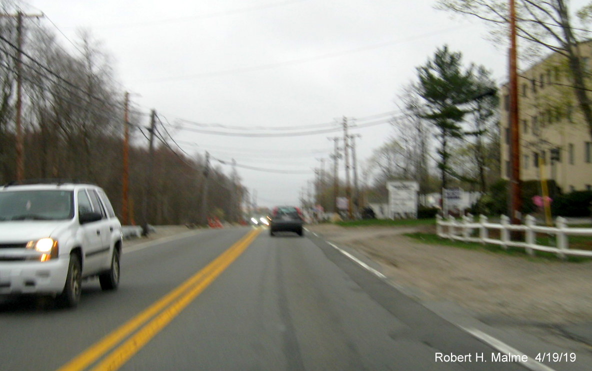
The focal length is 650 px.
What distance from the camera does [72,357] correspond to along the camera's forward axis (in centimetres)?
659

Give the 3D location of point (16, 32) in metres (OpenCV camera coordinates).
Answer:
(-13.52, -7.40, 31.41)

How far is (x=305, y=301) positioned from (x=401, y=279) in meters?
3.96

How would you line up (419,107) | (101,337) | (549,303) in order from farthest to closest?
(419,107), (549,303), (101,337)

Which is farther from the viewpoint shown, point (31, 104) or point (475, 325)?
point (31, 104)

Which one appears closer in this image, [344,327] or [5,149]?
[344,327]

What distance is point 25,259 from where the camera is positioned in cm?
862

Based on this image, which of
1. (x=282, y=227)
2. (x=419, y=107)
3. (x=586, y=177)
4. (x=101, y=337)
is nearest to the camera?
(x=101, y=337)

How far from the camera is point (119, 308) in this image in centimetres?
977

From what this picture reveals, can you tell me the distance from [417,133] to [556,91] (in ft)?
126

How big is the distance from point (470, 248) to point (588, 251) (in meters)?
6.53

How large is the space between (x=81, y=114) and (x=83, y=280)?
36243 millimetres

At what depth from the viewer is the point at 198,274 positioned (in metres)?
14.6

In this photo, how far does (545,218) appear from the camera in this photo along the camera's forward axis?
3497cm

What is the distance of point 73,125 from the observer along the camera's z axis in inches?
1724

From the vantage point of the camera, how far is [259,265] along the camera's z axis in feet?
56.0

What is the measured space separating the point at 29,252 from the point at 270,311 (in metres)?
3.47

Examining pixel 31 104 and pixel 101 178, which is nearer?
pixel 31 104

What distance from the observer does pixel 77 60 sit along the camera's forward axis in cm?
4144

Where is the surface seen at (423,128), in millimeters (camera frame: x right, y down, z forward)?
(12852, -5759, 65250)

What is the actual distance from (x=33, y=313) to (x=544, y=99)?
22.9m

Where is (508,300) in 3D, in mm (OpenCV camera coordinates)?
(3630, 1971, 11094)

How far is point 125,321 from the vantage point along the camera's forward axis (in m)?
8.61
